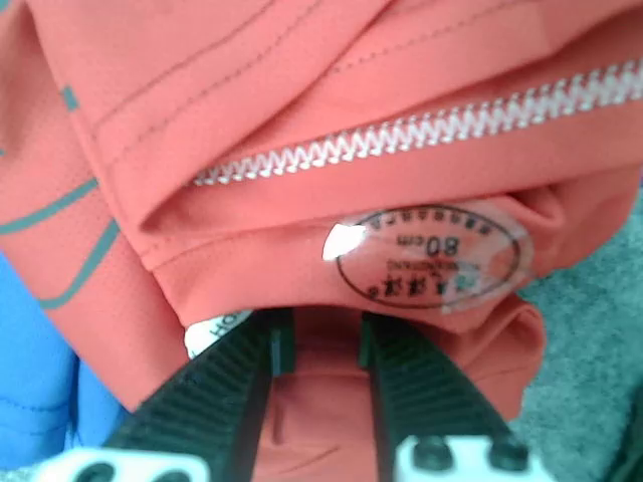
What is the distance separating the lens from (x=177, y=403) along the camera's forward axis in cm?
8.6

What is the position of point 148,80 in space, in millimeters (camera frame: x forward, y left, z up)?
(82, 29, 28)

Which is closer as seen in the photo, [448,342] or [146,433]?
[146,433]

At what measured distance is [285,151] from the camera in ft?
0.28

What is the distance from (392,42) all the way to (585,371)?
129mm

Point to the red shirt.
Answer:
[302,90]

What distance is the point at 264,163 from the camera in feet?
0.28

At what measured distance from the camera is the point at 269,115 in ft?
0.26

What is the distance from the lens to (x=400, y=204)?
3.24 inches

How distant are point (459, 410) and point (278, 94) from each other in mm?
65

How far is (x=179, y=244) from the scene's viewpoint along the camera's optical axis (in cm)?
9.5

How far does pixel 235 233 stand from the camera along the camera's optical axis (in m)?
0.09

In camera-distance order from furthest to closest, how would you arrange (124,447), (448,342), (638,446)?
(638,446), (448,342), (124,447)

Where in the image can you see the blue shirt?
(30, 363)

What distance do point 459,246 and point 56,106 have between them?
87 millimetres

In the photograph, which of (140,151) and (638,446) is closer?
(140,151)

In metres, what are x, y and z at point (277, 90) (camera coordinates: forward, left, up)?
(0.078, 0.006, 0.025)

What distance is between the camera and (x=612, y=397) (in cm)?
15.3

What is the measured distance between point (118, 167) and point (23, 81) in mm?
29
